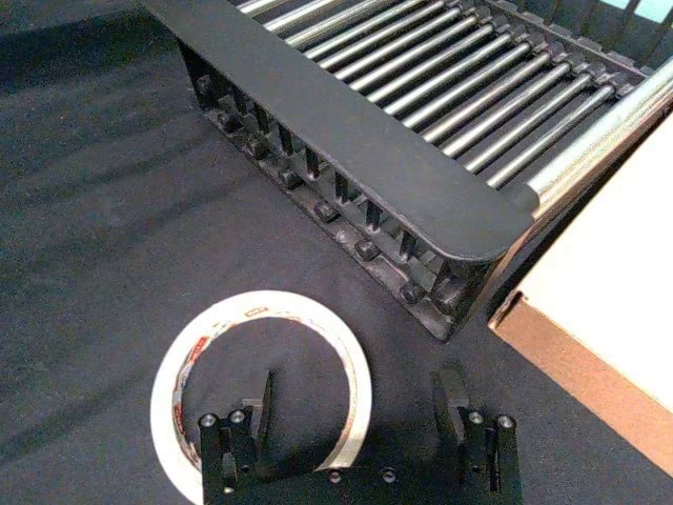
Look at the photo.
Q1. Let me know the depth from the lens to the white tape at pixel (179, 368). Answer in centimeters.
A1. 18.2 centimeters.

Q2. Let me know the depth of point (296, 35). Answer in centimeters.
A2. 27.9 centimeters.

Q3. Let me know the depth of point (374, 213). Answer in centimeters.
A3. 19.3 centimeters.

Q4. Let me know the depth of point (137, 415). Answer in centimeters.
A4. 18.0 centimeters.

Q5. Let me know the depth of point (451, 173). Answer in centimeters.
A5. 13.2 centimeters.

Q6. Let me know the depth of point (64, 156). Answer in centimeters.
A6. 26.8 centimeters.

